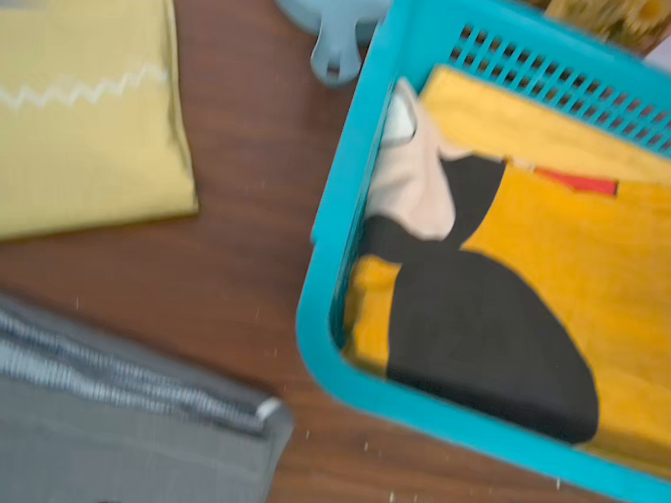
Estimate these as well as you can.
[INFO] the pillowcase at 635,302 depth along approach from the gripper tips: 175 mm
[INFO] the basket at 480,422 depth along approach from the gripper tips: 59 mm
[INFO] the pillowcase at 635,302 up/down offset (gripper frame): 57 mm down
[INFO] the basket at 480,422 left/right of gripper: right
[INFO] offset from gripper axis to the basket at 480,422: 71 mm right / 41 mm down
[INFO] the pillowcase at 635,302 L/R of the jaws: right
